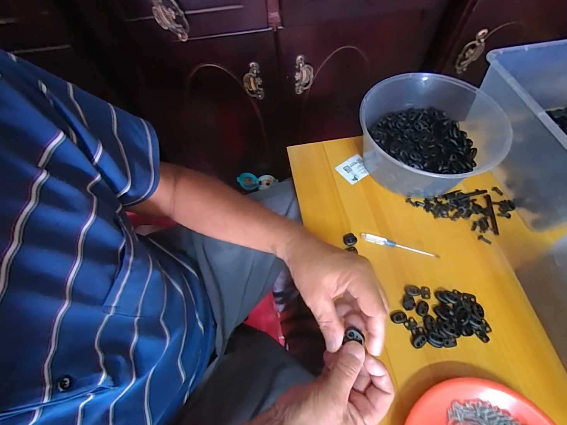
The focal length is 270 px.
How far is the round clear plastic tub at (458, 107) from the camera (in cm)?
48.8
